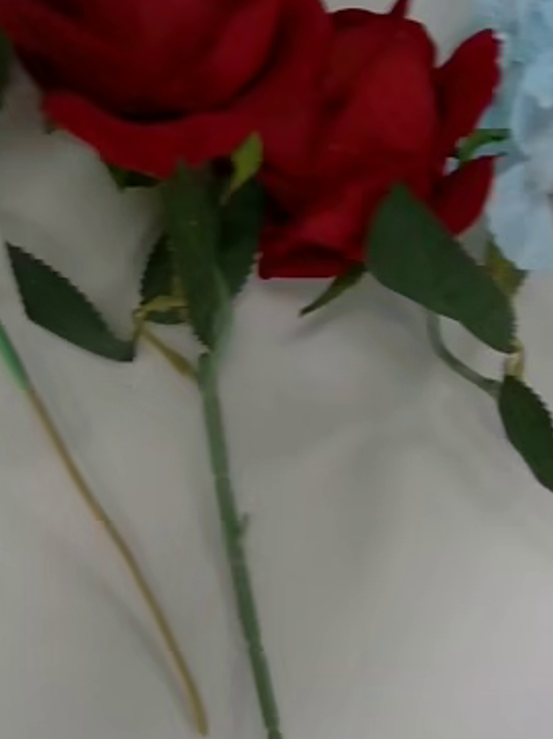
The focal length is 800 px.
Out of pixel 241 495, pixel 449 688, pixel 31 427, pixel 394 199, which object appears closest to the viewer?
pixel 394 199

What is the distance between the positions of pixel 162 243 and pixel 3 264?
5.0 centimetres

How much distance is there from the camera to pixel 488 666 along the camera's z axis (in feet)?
1.138

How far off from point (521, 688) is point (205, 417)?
198 mm

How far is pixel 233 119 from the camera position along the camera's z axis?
7.98 inches

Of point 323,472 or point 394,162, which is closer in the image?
point 394,162

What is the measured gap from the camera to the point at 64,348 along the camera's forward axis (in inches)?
9.87

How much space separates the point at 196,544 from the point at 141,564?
21mm

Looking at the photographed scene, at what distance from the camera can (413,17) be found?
0.294 m

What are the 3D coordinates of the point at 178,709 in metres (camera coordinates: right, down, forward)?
(-0.035, 0.123, 0.283)

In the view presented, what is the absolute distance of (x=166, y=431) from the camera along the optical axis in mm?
269

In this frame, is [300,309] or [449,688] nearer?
[300,309]

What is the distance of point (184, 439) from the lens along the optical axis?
0.273 m

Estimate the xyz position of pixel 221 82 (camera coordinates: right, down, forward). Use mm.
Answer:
(-14, -71, 199)

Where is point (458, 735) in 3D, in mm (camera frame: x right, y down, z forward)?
(77, 156, 344)

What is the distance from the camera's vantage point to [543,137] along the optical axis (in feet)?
0.824

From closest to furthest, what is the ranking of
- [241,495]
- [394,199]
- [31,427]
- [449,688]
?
[394,199] < [31,427] < [241,495] < [449,688]

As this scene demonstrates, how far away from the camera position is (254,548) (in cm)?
28.9

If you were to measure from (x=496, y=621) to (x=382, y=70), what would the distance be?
0.768 ft

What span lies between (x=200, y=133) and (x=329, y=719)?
231 millimetres

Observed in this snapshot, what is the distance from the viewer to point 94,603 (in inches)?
10.42

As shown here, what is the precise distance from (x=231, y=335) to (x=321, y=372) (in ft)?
0.126

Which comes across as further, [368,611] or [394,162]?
[368,611]
